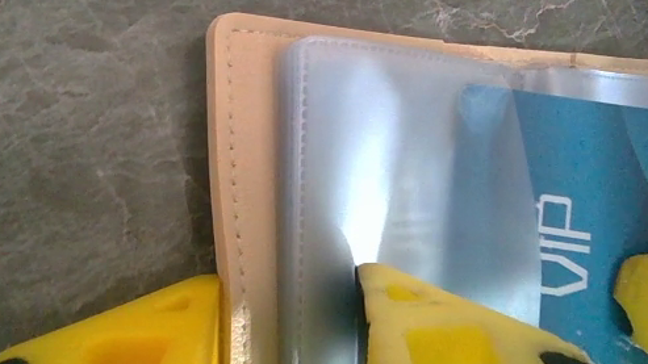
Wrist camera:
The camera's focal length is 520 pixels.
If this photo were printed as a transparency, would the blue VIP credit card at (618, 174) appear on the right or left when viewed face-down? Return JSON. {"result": "left"}
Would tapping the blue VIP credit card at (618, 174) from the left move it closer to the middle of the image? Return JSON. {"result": "no"}
